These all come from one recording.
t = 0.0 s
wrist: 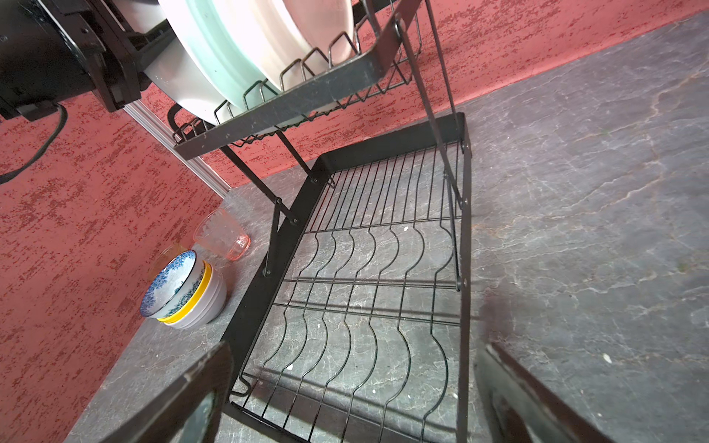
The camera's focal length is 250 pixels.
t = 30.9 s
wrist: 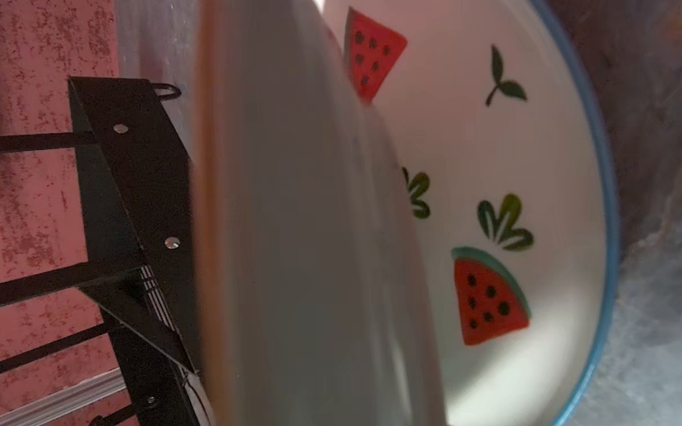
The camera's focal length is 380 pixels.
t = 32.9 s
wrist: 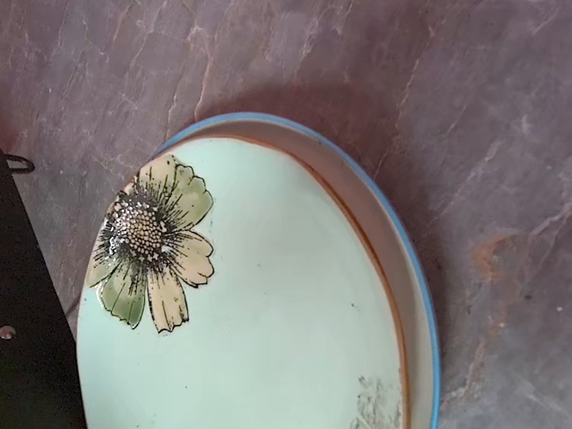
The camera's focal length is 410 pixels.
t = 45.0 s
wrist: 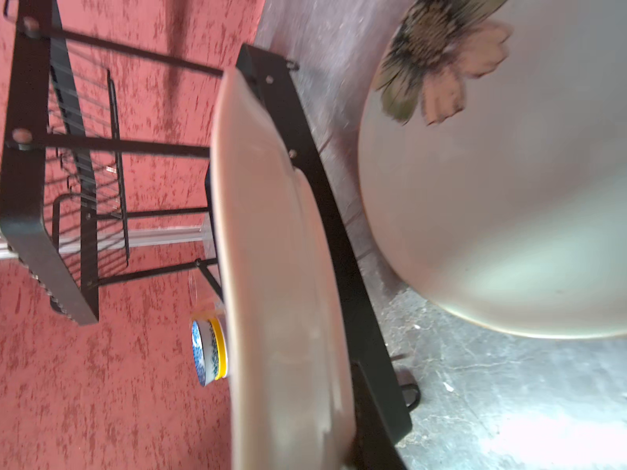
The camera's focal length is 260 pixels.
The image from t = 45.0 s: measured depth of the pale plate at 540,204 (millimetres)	138
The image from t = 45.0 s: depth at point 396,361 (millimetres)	241
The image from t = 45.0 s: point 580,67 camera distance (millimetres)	118
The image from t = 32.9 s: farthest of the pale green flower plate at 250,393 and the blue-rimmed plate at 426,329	pale green flower plate
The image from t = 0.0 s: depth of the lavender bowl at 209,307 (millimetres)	434
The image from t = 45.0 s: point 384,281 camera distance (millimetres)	244
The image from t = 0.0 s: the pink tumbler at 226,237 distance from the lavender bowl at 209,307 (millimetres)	141
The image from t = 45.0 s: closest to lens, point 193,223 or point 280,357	point 280,357
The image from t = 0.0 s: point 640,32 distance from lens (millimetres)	392
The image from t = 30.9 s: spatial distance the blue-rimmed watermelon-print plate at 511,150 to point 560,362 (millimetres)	63
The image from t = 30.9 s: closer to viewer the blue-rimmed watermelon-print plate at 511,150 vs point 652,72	point 652,72
